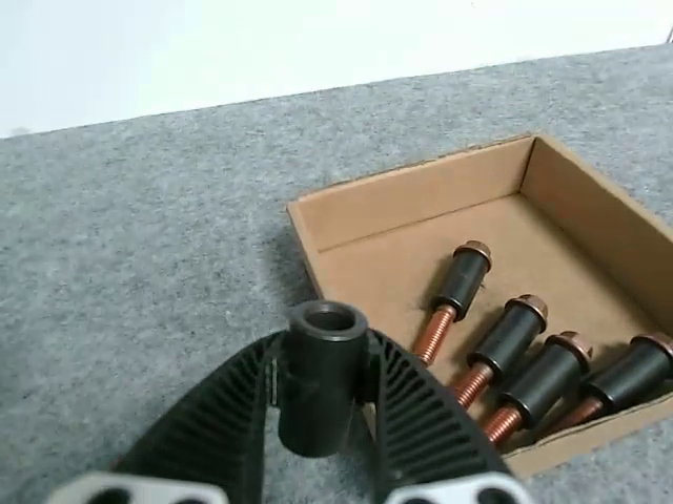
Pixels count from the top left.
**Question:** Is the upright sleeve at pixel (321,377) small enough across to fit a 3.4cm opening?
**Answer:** Yes.

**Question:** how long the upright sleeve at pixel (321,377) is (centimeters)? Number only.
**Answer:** 4.0

